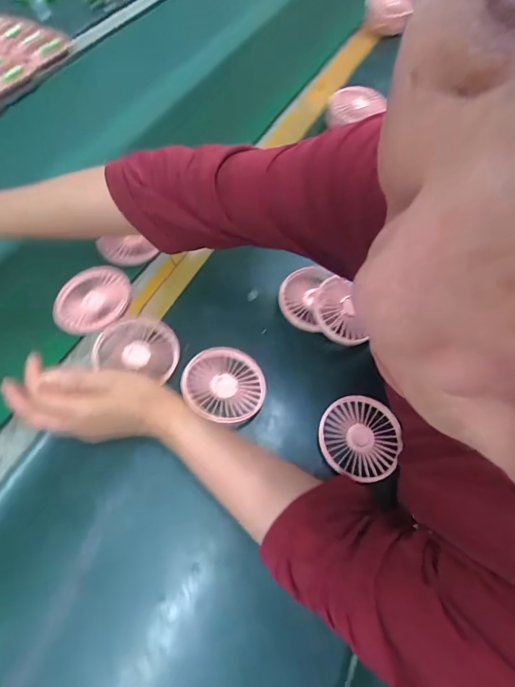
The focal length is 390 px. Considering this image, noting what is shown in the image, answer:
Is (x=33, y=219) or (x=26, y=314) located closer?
(x=33, y=219)

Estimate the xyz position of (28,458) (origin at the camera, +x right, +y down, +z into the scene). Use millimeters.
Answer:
(-218, 110, 373)

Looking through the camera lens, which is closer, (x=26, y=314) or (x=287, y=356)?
(x=287, y=356)

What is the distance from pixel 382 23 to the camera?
0.77 m

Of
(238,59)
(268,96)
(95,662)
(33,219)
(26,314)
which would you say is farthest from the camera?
(268,96)

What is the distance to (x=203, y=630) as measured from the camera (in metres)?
0.34

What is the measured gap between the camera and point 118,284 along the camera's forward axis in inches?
18.60

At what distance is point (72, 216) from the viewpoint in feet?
1.33

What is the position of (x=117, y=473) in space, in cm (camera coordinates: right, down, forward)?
(-14.2, 13.2, 39.9)

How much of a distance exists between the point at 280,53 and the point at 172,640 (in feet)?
3.36

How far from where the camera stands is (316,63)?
3.030ft

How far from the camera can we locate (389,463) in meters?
0.41

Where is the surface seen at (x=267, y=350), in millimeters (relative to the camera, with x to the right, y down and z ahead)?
(12, 9, 473)

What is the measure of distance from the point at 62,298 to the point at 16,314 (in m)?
0.11

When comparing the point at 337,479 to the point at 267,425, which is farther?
the point at 267,425

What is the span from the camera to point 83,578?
35.8 cm

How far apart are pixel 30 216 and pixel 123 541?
33.2cm

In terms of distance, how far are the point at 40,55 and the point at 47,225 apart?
48.3 centimetres

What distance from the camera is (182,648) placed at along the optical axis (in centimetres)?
33.7

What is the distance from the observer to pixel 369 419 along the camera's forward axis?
0.43 metres

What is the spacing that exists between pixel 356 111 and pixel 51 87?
53.2cm

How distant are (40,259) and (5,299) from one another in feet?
0.23

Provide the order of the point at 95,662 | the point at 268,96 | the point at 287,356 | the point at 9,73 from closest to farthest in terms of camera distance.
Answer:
1. the point at 95,662
2. the point at 287,356
3. the point at 9,73
4. the point at 268,96
